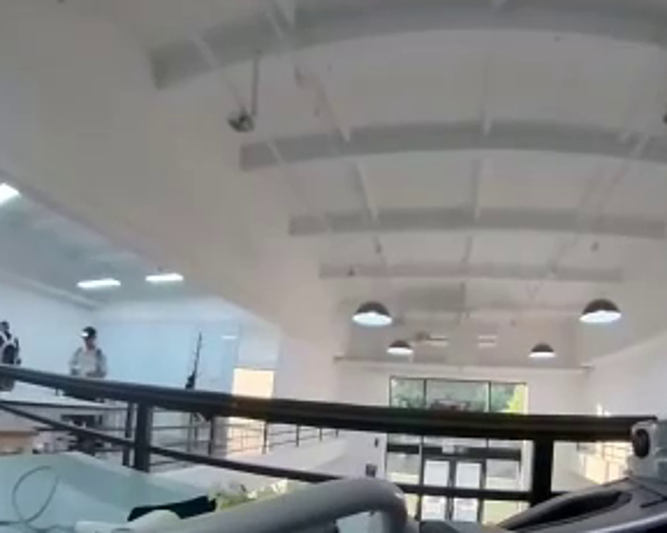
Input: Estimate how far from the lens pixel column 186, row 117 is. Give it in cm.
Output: About 347.2 centimeters.
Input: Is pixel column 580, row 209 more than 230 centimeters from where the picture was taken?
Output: yes
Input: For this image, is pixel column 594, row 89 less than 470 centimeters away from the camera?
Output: yes
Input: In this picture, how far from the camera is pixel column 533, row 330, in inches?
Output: Approximately 231.7 inches.
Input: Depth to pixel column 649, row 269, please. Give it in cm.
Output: Pixel column 649, row 269 sits about 446.0 centimeters away.
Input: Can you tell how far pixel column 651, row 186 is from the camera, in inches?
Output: It's 132.0 inches away.
